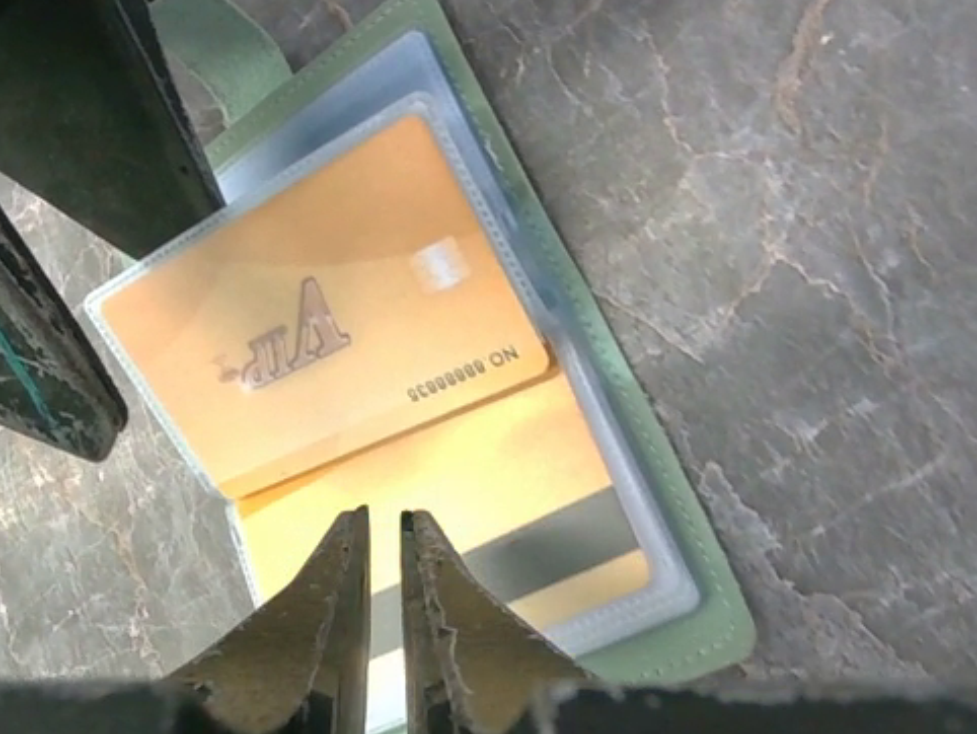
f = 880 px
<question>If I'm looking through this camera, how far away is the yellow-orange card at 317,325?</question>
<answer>17.7 centimeters</answer>
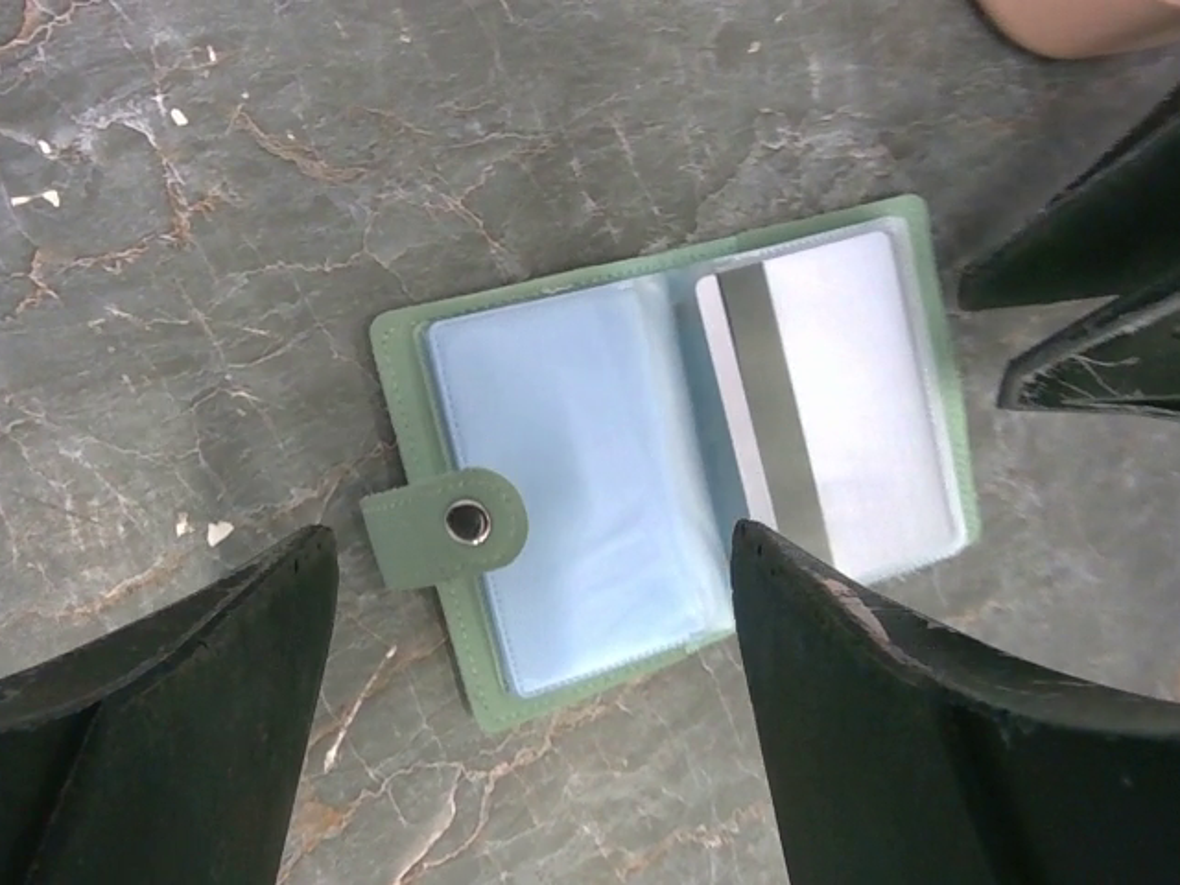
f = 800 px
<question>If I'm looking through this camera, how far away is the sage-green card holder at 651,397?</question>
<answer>19.7 centimeters</answer>
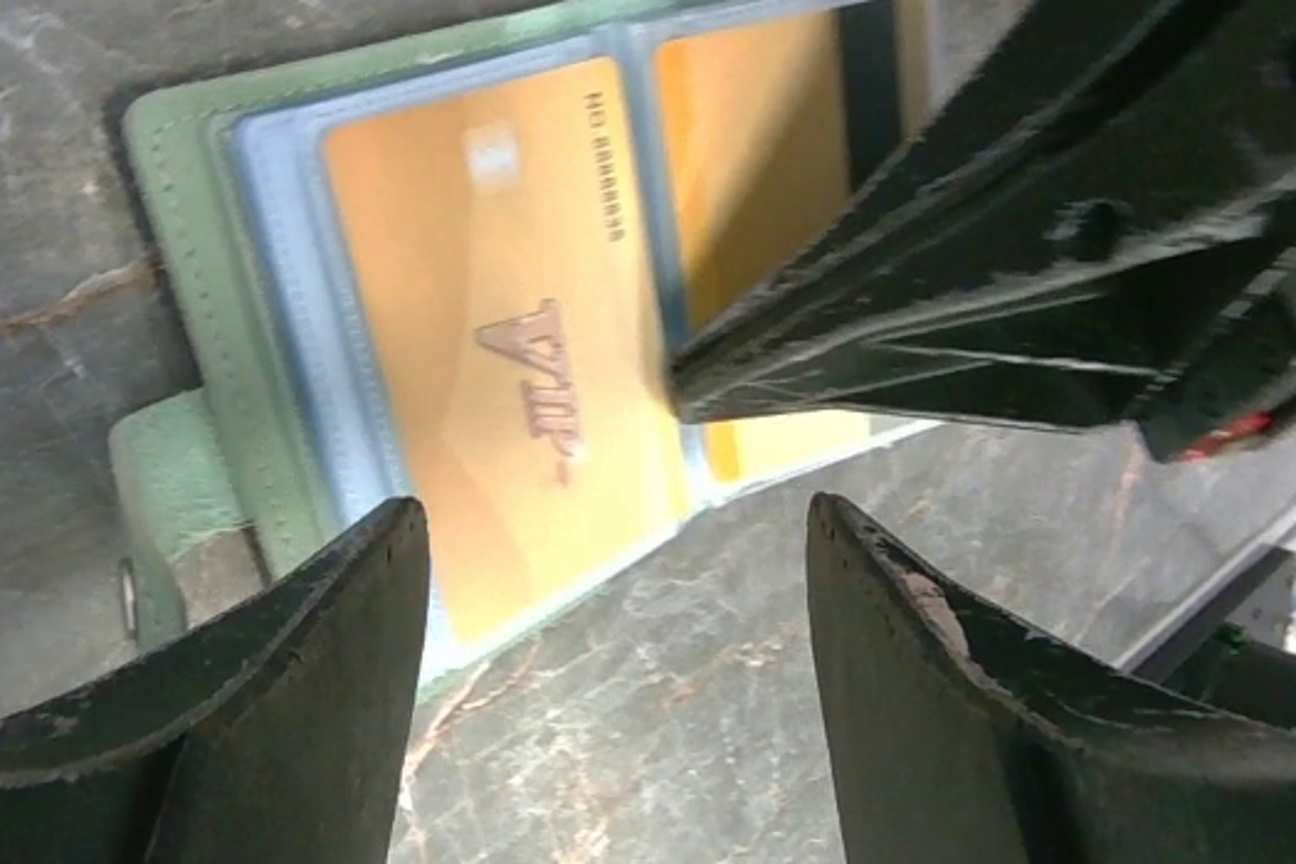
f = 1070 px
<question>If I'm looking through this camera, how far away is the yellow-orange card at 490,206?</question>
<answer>16.4 centimeters</answer>
